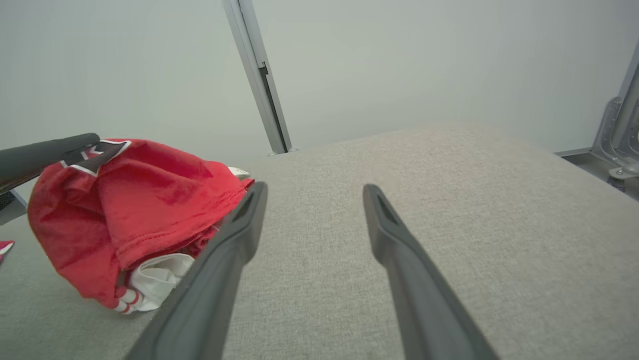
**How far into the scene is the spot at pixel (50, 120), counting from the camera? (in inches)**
~27.5 inches.

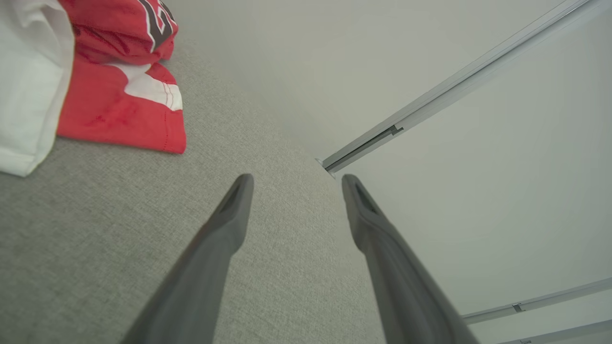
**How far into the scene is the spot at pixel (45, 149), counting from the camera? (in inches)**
~5.4 inches.

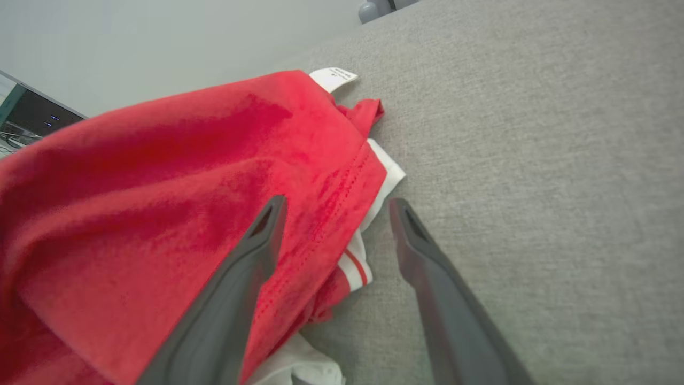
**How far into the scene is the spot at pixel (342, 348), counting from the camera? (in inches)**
~5.0 inches.

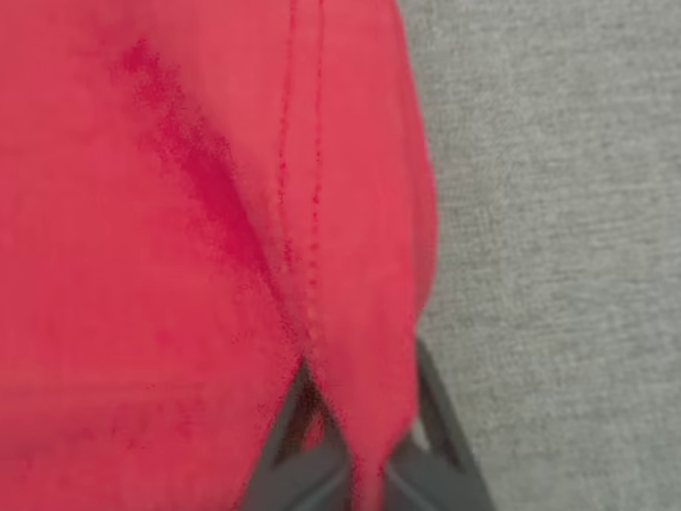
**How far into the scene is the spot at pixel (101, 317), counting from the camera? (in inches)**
~5.3 inches.

